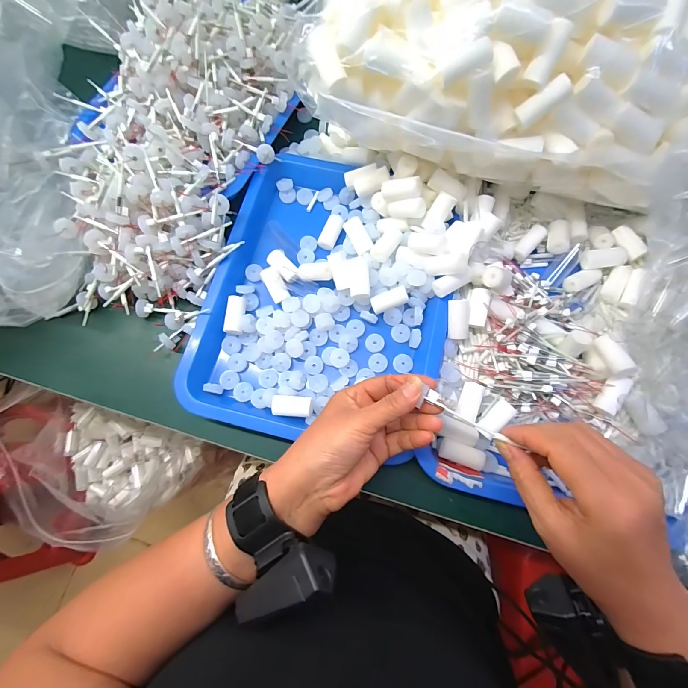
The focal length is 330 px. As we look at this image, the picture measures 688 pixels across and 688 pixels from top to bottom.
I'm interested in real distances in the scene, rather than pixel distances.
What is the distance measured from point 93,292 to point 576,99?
52.1 centimetres

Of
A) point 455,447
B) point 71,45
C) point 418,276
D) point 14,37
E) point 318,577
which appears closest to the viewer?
point 318,577

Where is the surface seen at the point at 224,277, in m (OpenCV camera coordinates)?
(-0.135, -0.076, 0.371)

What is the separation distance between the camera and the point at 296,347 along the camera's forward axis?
35.8 centimetres

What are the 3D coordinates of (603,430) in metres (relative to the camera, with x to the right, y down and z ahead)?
(0.258, 0.086, 0.326)

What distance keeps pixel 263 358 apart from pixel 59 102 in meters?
0.461

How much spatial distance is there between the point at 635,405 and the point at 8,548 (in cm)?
165.6

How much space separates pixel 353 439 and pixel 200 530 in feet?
0.441

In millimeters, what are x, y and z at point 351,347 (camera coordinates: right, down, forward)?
(8, 4, 366)

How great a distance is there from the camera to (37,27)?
424 mm

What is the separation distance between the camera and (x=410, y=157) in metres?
0.340

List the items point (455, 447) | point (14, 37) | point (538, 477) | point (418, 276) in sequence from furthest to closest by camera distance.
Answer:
point (14, 37)
point (418, 276)
point (455, 447)
point (538, 477)

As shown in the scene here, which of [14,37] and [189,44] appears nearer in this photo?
[189,44]

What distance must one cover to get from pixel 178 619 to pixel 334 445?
0.510 ft

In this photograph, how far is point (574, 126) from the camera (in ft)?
0.945

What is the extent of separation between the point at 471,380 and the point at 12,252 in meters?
0.489

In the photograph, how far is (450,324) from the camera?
0.344 m

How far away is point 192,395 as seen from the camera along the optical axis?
0.342 metres

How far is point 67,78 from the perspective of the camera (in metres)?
0.478

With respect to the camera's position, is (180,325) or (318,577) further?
(180,325)

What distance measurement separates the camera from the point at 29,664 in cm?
21.1

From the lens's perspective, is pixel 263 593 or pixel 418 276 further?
pixel 418 276

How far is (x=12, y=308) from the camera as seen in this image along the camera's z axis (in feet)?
1.226
